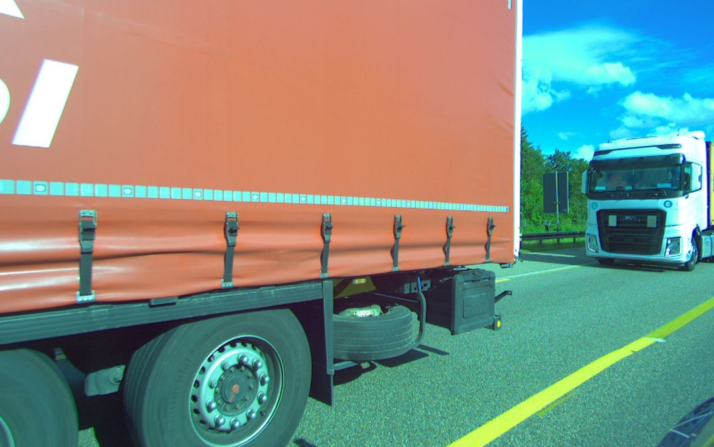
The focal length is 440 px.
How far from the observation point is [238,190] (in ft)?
7.46

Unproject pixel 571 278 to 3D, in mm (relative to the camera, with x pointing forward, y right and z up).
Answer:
(10755, 5026, -1222)

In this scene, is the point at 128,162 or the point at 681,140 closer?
the point at 128,162

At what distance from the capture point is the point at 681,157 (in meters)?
12.5

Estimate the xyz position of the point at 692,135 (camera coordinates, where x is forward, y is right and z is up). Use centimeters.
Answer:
(1288, 932, 237)

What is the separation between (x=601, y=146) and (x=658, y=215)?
2625 mm

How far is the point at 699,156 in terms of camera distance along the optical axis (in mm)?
13149

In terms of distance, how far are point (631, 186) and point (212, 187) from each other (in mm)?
14408

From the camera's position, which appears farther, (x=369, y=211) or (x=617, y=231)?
(x=617, y=231)

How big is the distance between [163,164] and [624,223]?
14127 mm

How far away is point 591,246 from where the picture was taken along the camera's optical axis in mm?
14026

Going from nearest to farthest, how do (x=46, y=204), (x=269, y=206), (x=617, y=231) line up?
(x=46, y=204) → (x=269, y=206) → (x=617, y=231)

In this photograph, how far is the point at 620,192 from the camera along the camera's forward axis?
13309mm

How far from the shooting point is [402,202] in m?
3.10

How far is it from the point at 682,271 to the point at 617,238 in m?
1.68

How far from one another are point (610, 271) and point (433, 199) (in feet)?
35.4

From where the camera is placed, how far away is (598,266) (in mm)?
13517

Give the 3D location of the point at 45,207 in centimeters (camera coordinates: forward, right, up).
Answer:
(200, -148, 7)

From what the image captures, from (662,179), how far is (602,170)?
154 centimetres

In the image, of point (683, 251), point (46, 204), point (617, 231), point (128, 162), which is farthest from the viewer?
point (617, 231)

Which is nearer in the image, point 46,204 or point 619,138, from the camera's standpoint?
point 46,204

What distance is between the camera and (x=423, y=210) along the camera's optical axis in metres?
3.77

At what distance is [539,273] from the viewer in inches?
459
